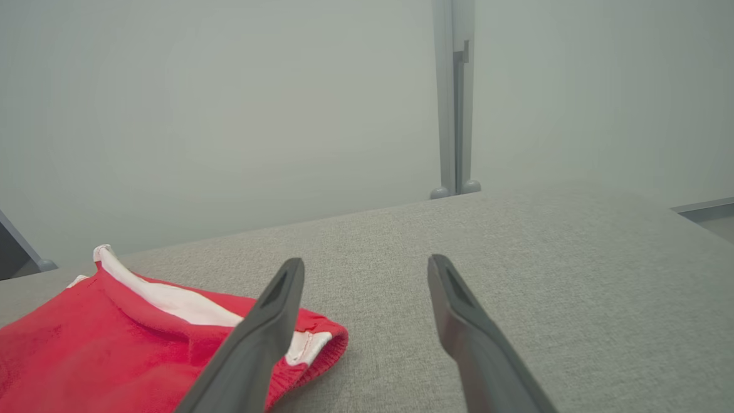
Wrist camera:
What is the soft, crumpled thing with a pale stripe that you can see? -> A piece of red and white fabric
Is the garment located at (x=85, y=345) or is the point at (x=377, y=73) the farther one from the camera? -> the point at (x=377, y=73)
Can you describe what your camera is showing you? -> A red and white cloth lies on a grey textured surface in front of pale panels, with two dark gripper fingers in the foreground.
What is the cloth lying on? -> A grey textured surface
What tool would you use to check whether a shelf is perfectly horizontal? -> A spirit level
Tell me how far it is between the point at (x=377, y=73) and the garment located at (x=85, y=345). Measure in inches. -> approx. 20.2 inches
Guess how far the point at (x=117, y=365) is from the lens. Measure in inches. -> approx. 7.5 inches
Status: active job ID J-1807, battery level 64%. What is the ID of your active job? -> The active job ID is J-1807.
